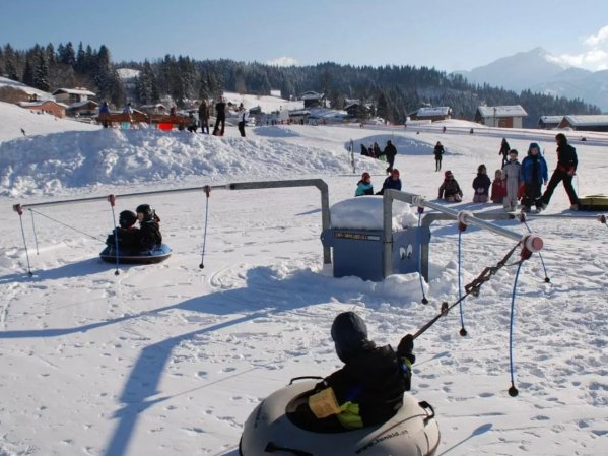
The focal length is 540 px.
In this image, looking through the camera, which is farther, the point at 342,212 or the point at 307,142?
the point at 307,142

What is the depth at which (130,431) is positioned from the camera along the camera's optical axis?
443 centimetres

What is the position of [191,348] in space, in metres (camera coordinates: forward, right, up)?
(6.11, -1.27, -1.36)

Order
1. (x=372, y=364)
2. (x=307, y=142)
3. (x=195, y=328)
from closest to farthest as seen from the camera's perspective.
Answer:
(x=372, y=364)
(x=195, y=328)
(x=307, y=142)

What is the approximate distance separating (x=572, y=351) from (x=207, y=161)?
20781 millimetres

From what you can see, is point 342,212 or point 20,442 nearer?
point 20,442

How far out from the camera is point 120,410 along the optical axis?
475cm

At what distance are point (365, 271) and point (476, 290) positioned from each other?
332 cm

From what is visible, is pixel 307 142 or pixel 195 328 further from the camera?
pixel 307 142

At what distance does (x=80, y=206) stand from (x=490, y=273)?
1587 cm

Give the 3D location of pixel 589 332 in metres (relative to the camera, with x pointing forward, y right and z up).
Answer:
(6.12, 3.17, -1.16)

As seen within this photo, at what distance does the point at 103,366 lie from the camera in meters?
5.69

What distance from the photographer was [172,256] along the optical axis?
10.5 meters

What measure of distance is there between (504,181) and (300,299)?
10103mm

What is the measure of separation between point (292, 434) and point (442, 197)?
14459 millimetres

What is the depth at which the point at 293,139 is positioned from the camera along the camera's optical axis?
1503 inches

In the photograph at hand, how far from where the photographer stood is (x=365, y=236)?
829 cm

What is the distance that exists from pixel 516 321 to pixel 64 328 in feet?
18.3

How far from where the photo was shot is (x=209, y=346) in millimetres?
6159

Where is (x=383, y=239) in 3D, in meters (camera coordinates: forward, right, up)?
(8.12, 1.17, -0.17)

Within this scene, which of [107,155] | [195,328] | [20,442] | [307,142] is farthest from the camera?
[307,142]

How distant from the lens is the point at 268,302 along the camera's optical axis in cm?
767

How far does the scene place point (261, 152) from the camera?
26.6m
